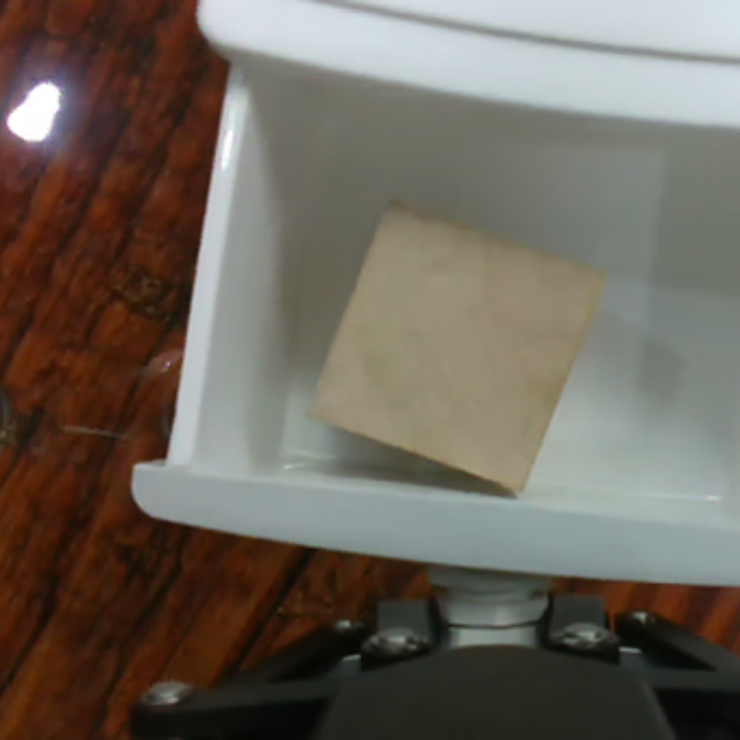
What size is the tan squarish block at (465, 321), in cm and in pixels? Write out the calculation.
Real size ≈ 5.6 cm
Edge pixels: (418, 453), (495, 238)
Size in the image = √((495 − 418)² + (453 − 238)²) = 228 px
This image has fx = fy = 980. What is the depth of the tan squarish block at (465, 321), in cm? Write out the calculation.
Depth = focal length × real size ÷ size in the image = 980 × 5.6 ÷ 228 = 24.1 cm
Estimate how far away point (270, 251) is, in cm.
25.1
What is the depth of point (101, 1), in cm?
40.4
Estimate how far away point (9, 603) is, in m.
0.39
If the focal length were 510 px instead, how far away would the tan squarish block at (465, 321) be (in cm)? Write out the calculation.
Depth = focal length × real size ÷ size in the image = 510 × 5.6 ÷ 228 = 12.5 cm
